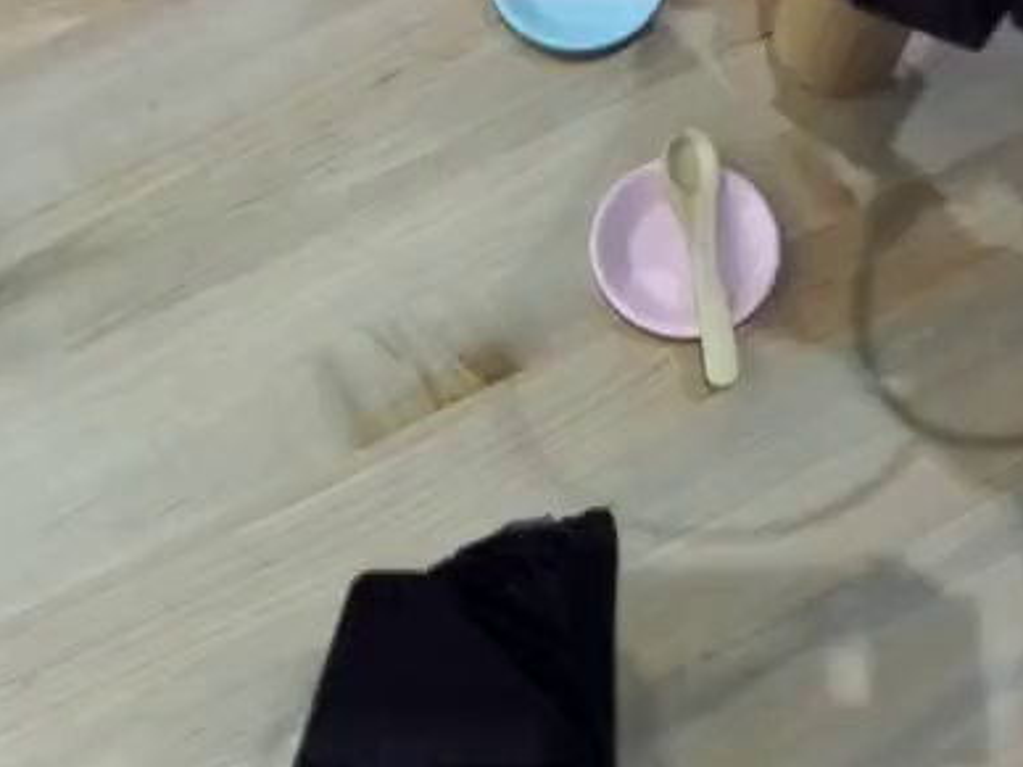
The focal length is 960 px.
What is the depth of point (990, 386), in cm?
40.6
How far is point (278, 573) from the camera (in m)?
0.385
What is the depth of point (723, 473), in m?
0.397
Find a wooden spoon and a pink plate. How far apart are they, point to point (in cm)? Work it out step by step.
Wooden spoon: pixel (700, 251), depth ≈ 39.4 cm
Pink plate: pixel (642, 264), depth ≈ 40.6 cm
Difference in the image plane ≈ 2.4 cm
Depth difference = 40.6 - 39.4 = 1.2 cm
Total distance = √(difference in the image plane² + depth difference²) = √(2.4² + 1.2²) = 2.7 cm
